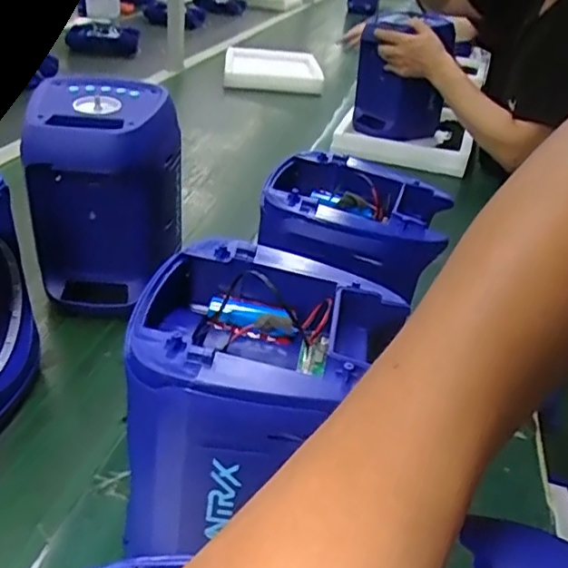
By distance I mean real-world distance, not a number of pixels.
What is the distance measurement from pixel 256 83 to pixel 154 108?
1.280 m

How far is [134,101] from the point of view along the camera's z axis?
0.717 meters

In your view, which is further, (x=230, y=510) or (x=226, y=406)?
(x=230, y=510)

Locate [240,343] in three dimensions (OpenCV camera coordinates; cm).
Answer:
(-3.2, 4.5, 44.8)

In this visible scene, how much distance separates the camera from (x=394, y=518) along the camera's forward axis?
0.140m

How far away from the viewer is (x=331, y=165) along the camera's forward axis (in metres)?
0.634

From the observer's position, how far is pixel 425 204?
61.4 centimetres

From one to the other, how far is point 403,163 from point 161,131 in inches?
31.85

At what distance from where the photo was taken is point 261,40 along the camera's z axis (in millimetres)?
2385

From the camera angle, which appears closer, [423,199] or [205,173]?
[423,199]

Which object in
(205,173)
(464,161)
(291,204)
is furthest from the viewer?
(464,161)

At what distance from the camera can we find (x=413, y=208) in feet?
2.031

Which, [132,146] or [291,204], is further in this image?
[132,146]

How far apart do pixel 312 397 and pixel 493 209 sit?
0.484 ft

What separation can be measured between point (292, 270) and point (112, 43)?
73.65 inches

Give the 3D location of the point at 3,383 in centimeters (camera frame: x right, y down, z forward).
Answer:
(-26.8, 9.5, 57.1)

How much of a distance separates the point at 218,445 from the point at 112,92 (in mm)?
547

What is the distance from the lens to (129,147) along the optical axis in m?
0.652

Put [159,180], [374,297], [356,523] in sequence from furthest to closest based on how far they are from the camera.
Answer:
[159,180], [374,297], [356,523]

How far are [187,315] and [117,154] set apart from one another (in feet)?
0.985

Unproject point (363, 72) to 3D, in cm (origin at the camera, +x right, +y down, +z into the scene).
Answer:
(18.4, -49.1, 138.5)

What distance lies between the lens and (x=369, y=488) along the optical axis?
14.5 cm

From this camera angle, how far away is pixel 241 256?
0.443 m
